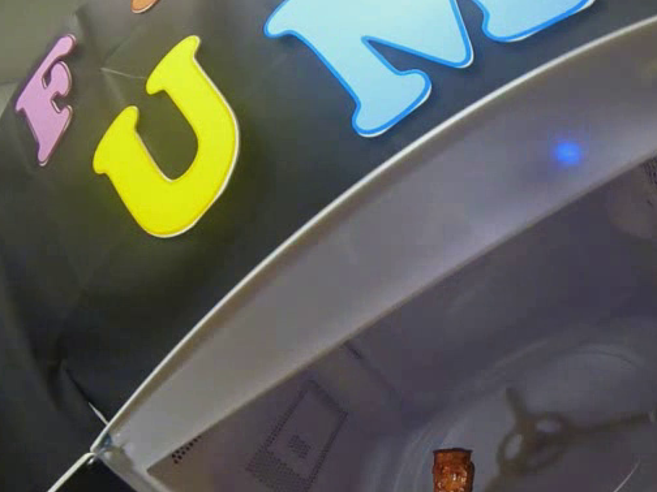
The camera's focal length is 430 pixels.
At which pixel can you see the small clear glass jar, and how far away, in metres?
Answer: This photo doesn't show any small clear glass jar.
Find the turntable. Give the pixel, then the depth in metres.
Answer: [600, 448], 0.179 m
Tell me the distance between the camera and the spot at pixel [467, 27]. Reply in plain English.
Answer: The camera is separated from the spot at pixel [467, 27] by 0.419 m.
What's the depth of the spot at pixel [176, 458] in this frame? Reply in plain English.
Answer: The camera sees the spot at pixel [176, 458] at a depth of 0.192 m.
